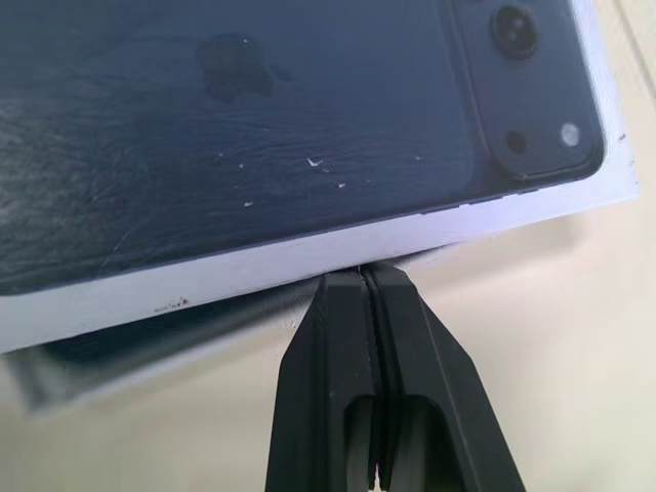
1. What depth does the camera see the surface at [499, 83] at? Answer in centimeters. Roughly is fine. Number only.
11
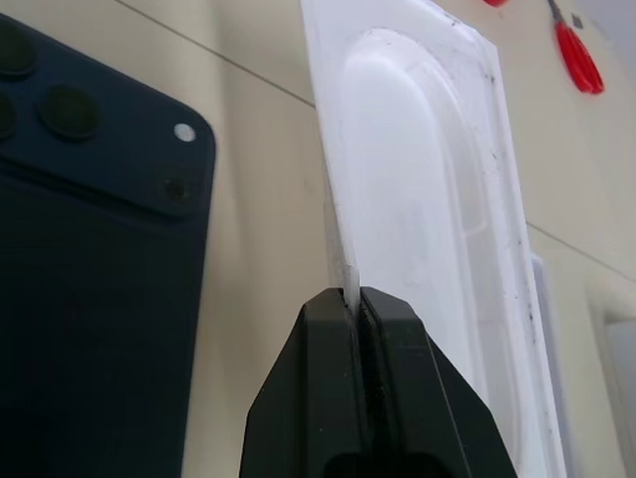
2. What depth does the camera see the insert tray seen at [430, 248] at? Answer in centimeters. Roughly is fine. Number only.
15
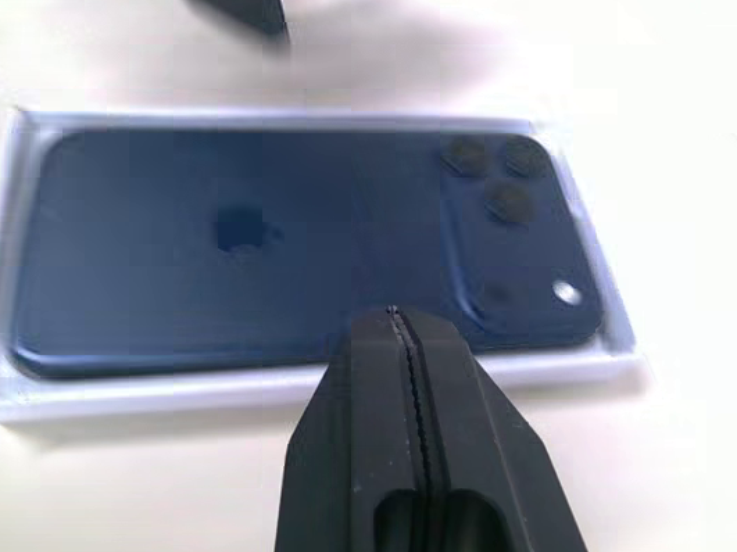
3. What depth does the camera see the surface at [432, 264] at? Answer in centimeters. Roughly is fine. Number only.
16
